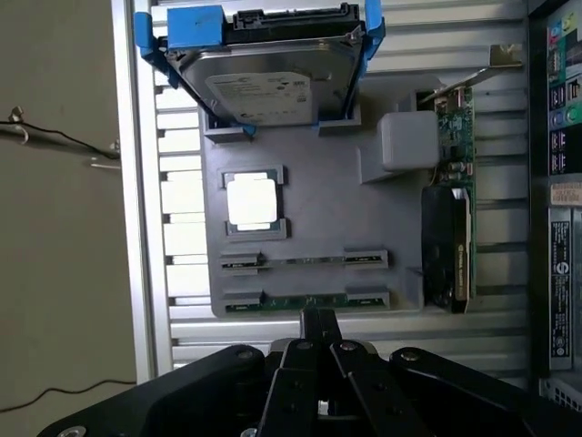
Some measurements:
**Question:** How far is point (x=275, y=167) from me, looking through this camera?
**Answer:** 12.3 inches

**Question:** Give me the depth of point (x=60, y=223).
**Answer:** 50.4 inches

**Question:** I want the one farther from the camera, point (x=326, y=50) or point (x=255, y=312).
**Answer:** point (x=255, y=312)

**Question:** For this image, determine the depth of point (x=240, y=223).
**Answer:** 12.3 inches

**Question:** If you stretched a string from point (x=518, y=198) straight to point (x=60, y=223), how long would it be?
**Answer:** 55.6 inches

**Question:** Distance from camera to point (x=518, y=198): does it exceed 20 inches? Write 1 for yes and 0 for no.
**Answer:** 0

